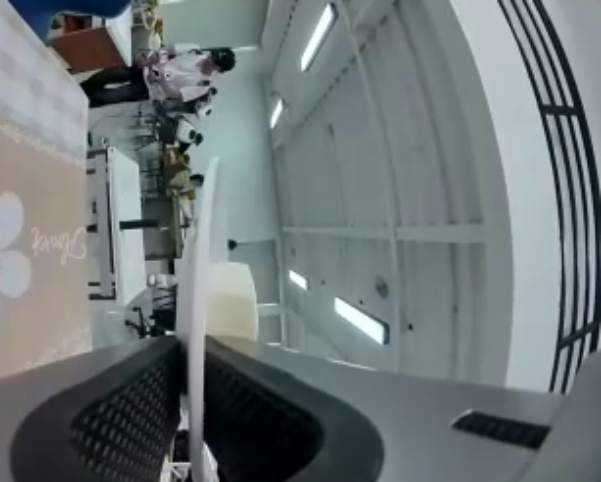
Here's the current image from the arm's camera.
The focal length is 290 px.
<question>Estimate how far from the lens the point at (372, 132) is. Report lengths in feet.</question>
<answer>10.2</answer>
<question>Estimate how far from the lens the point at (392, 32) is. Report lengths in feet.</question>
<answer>7.6</answer>
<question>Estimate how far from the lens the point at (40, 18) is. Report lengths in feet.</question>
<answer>1.6</answer>
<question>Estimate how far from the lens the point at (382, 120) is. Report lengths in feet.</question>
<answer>9.3</answer>
